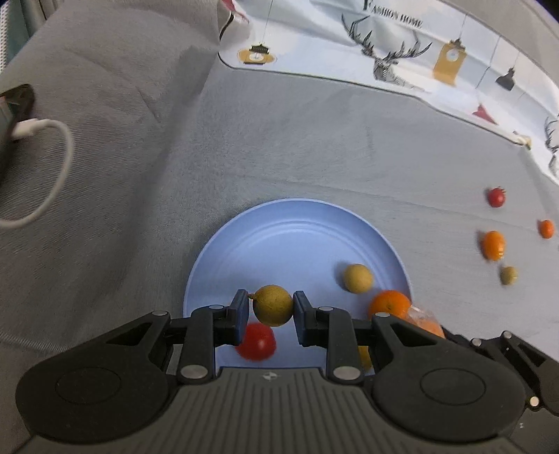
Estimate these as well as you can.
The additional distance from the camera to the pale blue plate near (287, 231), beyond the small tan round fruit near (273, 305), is 10 centimetres.
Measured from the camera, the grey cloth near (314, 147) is 28 centimetres away.
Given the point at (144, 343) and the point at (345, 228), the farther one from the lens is the point at (345, 228).
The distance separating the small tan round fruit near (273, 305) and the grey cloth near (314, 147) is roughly 21 centimetres.
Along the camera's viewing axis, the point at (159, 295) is 20 centimetres out.
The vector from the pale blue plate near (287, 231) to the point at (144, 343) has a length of 17 centimetres.
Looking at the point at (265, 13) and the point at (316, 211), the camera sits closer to the point at (316, 211).
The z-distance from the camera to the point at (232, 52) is 33 centimetres.
